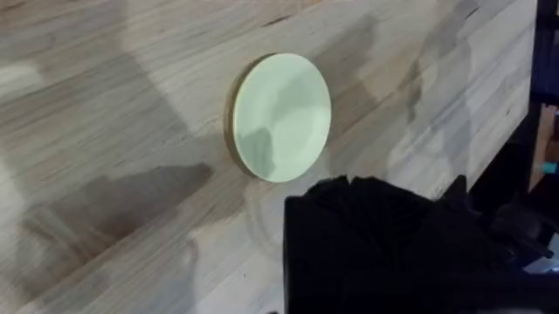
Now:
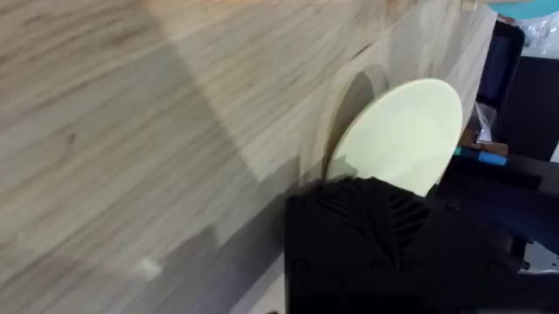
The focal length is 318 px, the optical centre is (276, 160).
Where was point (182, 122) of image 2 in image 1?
[115, 42]
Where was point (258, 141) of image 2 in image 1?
[176, 66]
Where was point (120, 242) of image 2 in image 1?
[81, 96]
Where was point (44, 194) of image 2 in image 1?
[43, 59]
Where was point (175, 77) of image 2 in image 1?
[109, 18]
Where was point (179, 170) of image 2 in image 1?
[115, 68]
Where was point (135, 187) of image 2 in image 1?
[89, 70]
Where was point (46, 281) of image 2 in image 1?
[44, 101]
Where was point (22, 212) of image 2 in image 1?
[33, 64]
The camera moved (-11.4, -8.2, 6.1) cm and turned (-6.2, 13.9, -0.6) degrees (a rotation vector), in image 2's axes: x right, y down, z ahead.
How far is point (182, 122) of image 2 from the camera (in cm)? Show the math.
Match in image 1: (115, 42)
Lens distortion: small
Corrected for the turn = (115, 42) rotated by (6.2, -13.9, 0.6) degrees = (-10, -28)
Shift in x = -10 - 182 = -192 px
Pixels from centre = -10 - 276 = -286 px
Depth = (focal length × move right - pixels from centre × move ahead) / shift = (318 × (-11.4) - (-286) × 6.1) / (-192) = (-3625.2 - (-1744.6)) / (-192) = -1880.6 / (-192) = 9.8 cm
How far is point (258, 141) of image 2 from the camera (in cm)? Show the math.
Match in image 1: (176, 66)
Lens distortion: small
Corrected for the turn = (176, 66) rotated by (6.2, -13.9, 0.6) degrees = (77, 11)
Shift in x = 77 - 258 = -181 px
Pixels from centre = 77 - 276 = -199 px
Depth = (focal length × move right - pixels from centre × move ahead) / shift = (318 × (-11.4) - (-199) × 6.1) / (-181) = (-3625.2 - (-1213.9)) / (-181) = -2411.3 / (-181) = 13.3 cm
